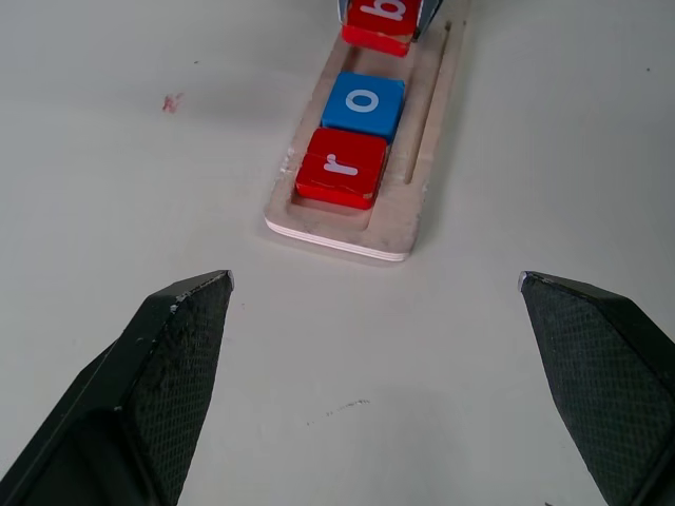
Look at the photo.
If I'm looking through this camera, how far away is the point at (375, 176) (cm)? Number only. 16.1
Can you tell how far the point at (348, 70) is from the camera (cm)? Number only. 19.3
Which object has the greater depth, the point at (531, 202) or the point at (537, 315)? point at (531, 202)
